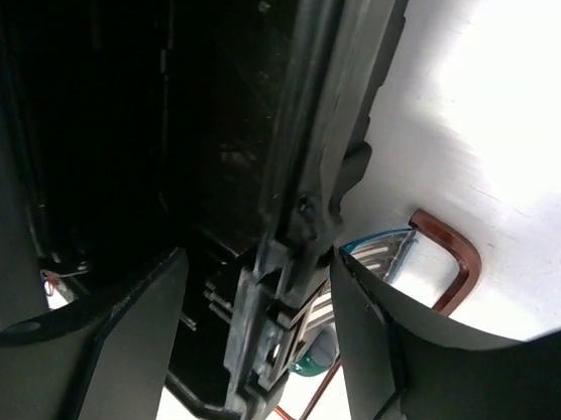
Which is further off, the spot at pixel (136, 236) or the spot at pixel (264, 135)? The spot at pixel (136, 236) is more distant.
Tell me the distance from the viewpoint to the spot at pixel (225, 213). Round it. It's about 12 inches away.
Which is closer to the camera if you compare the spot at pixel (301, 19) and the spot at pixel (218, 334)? The closer one is the spot at pixel (301, 19).
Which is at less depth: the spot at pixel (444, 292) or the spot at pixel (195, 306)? The spot at pixel (444, 292) is closer to the camera.
